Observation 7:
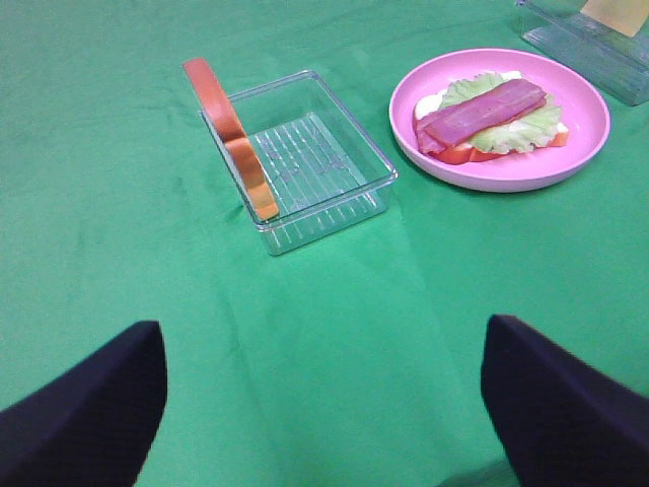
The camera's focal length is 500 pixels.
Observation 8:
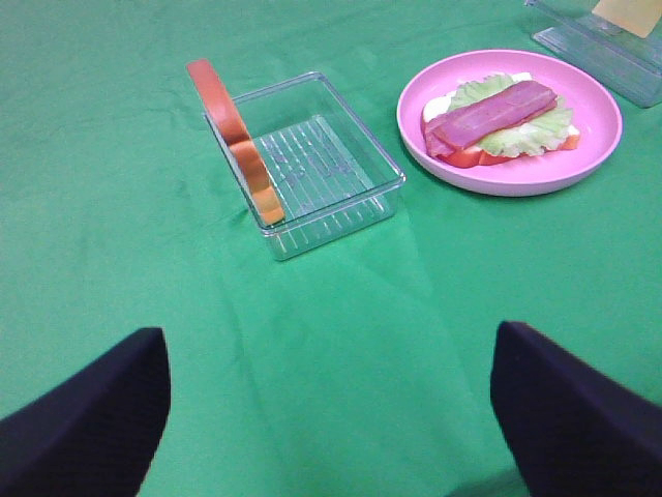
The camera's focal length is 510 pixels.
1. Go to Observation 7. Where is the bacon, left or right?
right
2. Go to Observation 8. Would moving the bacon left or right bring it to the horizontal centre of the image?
left
